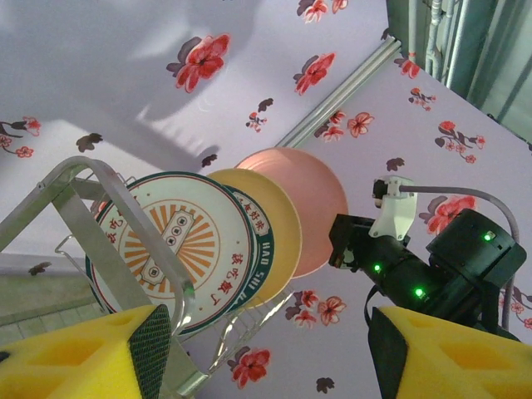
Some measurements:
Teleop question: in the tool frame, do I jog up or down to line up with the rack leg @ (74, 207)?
You'd move down.

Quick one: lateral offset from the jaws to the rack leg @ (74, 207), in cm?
20.1 cm to the left, approximately.

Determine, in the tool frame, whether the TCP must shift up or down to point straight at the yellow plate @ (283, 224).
You'd move down.

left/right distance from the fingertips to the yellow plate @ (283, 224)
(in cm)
Approximately 1.6 cm to the right.

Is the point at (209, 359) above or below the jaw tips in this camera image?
The point at (209, 359) appears below the jaw tips in the camera image.

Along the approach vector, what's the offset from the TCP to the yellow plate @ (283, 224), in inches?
Close to 11.9 in.

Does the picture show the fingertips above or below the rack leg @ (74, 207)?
The fingertips appear below the rack leg @ (74, 207) in the picture.

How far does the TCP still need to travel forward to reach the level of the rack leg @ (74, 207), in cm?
21.2 cm forward.

